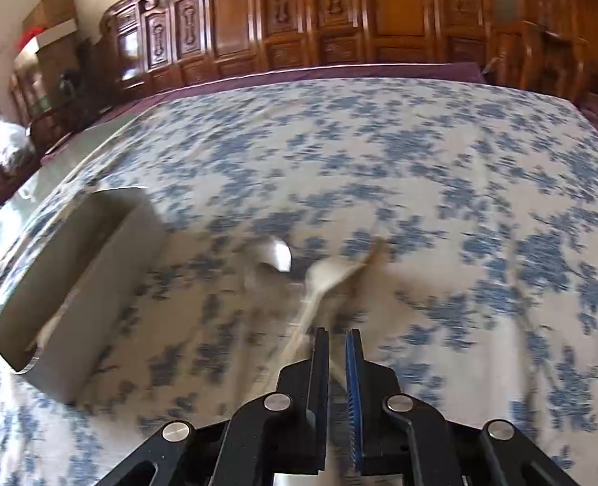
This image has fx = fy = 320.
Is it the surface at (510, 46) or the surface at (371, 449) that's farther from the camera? the surface at (510, 46)
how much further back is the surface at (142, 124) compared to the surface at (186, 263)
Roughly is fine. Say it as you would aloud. thirty-eight centimetres
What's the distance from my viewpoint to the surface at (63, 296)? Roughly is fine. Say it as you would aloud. twenty-nine centimetres
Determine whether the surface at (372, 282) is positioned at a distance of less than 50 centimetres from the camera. yes
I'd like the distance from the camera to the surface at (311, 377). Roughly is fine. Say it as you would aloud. nine centimetres
